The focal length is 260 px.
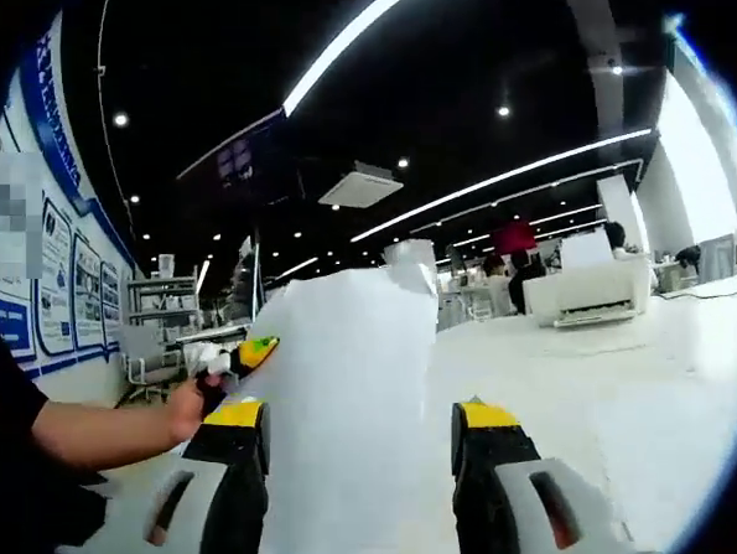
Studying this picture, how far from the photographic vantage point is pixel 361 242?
224.10 inches

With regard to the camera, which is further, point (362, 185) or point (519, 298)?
point (362, 185)

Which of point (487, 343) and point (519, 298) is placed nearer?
point (487, 343)

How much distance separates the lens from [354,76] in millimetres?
1891

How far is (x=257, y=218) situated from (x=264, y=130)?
31.5 centimetres

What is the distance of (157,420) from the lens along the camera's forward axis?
0.684ft

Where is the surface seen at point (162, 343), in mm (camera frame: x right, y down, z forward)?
(-3515, 1112, 3344)

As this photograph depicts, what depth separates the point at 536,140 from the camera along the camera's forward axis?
9.324ft

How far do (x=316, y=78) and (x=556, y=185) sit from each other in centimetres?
482.3

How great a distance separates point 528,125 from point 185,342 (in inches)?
155.69

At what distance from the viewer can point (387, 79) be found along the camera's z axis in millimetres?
1974

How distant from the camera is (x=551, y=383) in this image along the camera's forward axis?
0.28 meters

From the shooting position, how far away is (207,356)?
0.27 metres

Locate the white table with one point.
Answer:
[607, 395]

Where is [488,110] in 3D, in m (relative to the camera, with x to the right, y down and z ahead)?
(1.426, -1.968, 2.388)

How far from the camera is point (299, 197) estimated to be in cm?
77.3

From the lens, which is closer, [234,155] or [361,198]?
[234,155]

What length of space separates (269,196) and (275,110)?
0.31 meters
